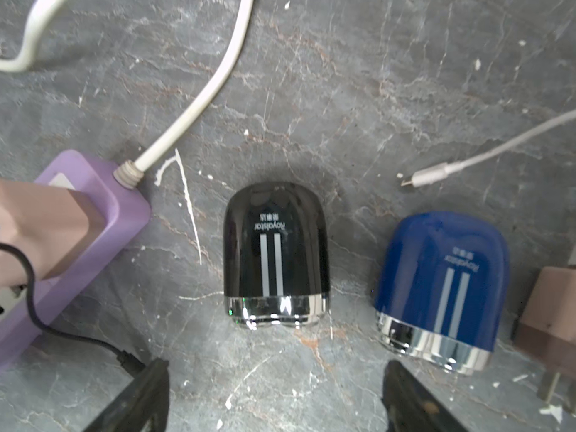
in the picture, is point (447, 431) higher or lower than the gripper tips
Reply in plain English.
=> Point (447, 431) is lower in the picture.
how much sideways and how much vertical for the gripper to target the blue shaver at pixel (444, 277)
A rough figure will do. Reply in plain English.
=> Approximately 7 cm to the right and 1 cm up.
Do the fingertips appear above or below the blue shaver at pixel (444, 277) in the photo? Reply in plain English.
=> The fingertips appear below the blue shaver at pixel (444, 277) in the photo.
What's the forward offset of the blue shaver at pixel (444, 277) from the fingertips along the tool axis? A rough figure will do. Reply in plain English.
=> About 4 cm along the axis.
